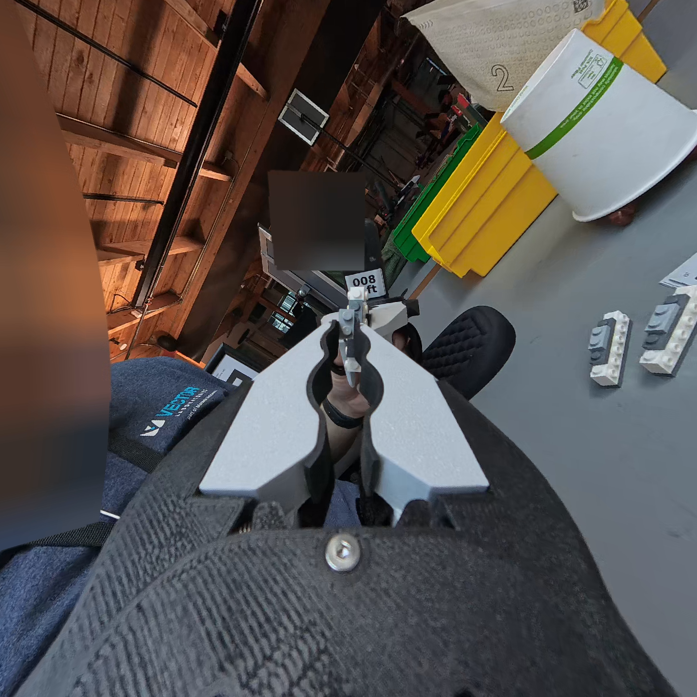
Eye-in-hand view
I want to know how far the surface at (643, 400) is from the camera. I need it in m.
0.154 metres
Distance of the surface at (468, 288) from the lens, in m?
0.439 metres
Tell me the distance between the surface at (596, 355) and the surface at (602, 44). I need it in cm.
35.9 centimetres
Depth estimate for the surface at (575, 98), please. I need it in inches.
8.0 inches
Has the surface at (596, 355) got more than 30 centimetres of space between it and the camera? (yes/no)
no
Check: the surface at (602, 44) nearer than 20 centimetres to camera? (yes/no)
no
